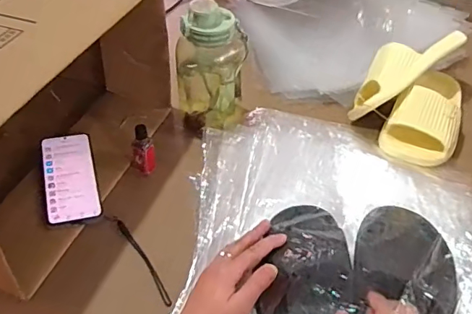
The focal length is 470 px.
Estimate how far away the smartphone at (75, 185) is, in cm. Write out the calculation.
Edges: (61, 136), (75, 223)
Physical span across the view: about 13.0 cm
Span in pixels = sqrt((75 - 61)^2 + (223 - 136)^2) = 88 px
Depth = focal length * physical span / span in pixels = 470 * 13.0 / 88 = 69.4 cm
